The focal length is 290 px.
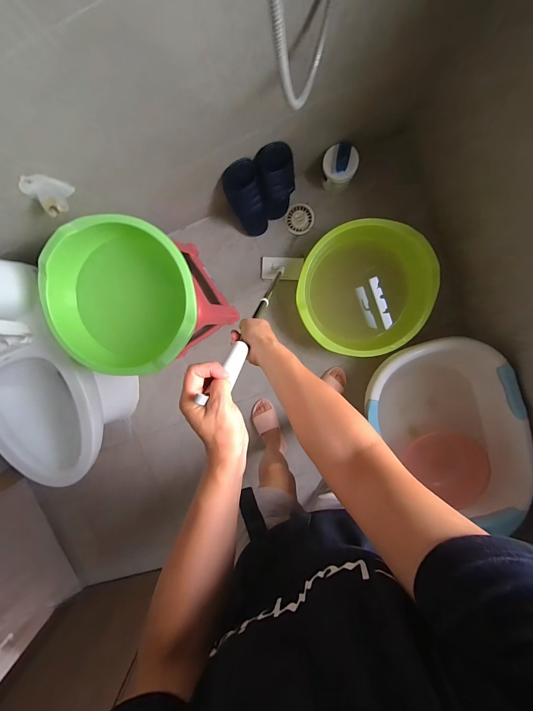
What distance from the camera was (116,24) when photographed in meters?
0.420

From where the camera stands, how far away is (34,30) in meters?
0.380

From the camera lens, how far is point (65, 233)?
68.9 cm

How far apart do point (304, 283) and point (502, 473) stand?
3.409 ft

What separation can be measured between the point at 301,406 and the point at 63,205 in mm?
743

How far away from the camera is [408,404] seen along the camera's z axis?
3.896 ft

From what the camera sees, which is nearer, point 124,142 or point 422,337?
point 124,142

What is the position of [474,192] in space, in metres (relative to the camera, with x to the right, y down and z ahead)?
(0.640, -0.501, 0.892)

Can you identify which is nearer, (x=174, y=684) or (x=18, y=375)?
(x=174, y=684)

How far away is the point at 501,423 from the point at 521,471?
0.622ft

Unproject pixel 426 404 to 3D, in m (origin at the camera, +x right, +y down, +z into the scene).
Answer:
(0.646, 0.198, 1.171)

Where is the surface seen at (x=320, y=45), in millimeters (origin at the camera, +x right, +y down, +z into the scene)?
(95, -542, 508)

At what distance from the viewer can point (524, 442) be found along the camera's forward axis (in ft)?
3.339

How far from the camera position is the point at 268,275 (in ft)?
3.751

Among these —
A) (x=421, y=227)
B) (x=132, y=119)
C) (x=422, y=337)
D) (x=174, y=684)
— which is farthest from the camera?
(x=422, y=337)

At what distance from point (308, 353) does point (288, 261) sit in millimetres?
379

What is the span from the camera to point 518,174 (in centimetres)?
75.6

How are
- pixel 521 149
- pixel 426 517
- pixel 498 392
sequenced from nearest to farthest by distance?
1. pixel 426 517
2. pixel 521 149
3. pixel 498 392

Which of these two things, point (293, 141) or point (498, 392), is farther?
point (498, 392)

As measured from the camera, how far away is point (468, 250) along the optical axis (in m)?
0.988

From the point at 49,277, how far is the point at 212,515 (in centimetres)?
72.2

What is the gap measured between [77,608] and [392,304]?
235.2 centimetres

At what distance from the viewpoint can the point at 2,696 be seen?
42.15 inches
